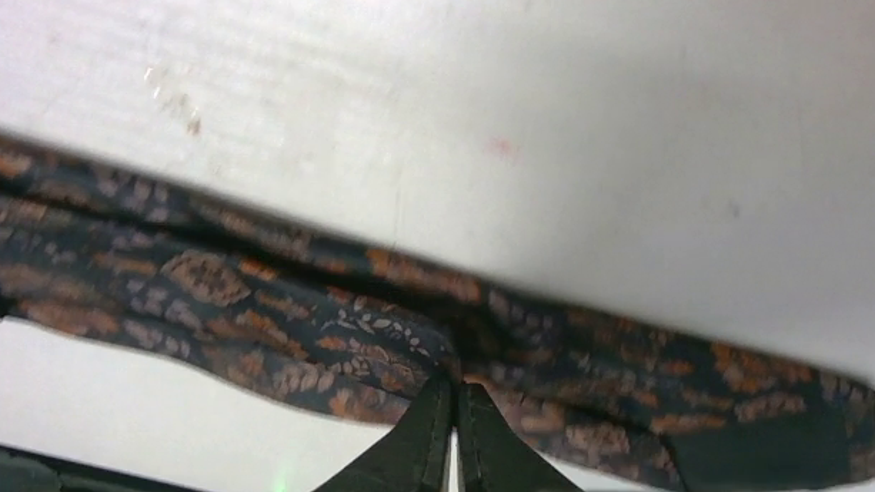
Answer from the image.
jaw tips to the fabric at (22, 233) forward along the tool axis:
18mm.
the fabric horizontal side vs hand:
Left.
